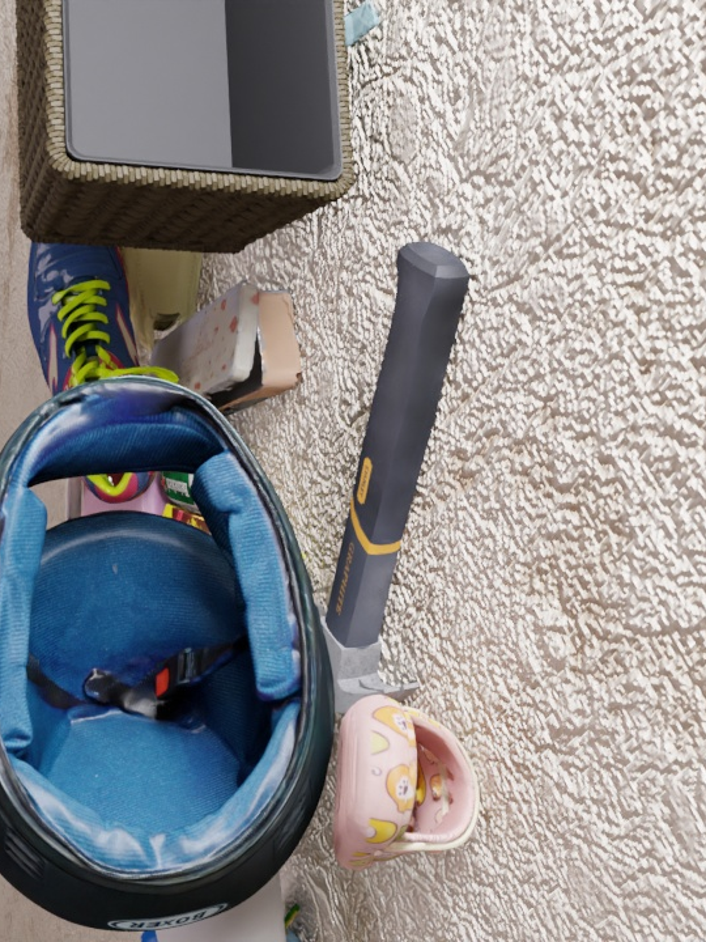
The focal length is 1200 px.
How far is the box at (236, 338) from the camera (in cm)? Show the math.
Edges: (152, 356), (301, 357)
Physical size across the line of sight ≈ 11.6 cm
Apparent size = √((301 − 152)² + (357 − 356)²) = 149 px
Distance = focal length × physical size ÷ apparent size = 1200 × 11.6 ÷ 149 = 93.4 cm
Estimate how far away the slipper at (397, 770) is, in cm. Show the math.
Edges: (378, 694), (377, 862)
Physical size across the line of sight ≈ 9.4 cm
Apparent size = √((378 − 377)² + (862 − 694)²) = 168 px
Distance = focal length × physical size ÷ apparent size = 1200 × 9.4 ÷ 168 = 67.1 cm
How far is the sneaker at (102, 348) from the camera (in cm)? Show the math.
Edges: (37, 243), (138, 496)
Physical size across the line of sight ≈ 21.3 cm
Apparent size = √((138 − 37)² + (496 − 243)²) = 272 px
Distance = focal length × physical size ÷ apparent size = 1200 × 21.3 ÷ 272 = 94.0 cm
